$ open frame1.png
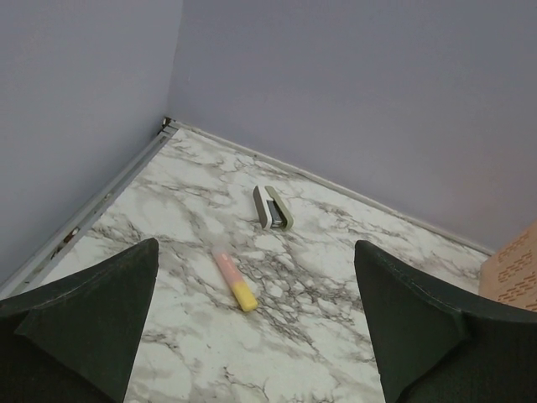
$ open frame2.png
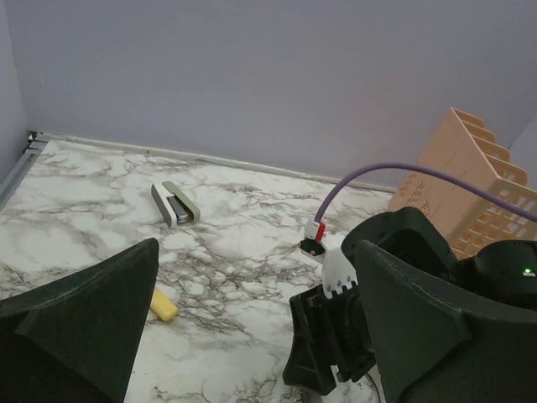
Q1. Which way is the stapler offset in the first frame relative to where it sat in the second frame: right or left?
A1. Right

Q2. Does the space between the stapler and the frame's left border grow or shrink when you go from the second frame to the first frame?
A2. Grow

